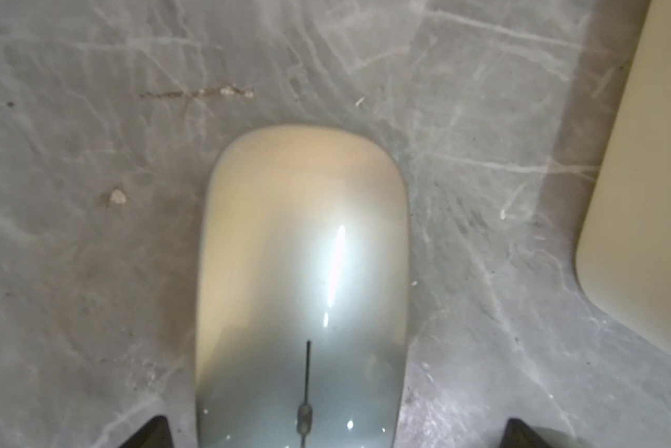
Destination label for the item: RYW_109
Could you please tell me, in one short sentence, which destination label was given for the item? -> The destination label is RYW_109.
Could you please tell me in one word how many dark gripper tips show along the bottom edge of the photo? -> Two
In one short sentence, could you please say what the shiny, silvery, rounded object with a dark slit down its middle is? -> It is a computer mouse.
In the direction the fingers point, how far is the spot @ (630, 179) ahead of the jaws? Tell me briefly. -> 0.036 metres.
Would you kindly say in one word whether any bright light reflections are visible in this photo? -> Yes
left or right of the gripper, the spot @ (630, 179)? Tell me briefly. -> Easy: right.
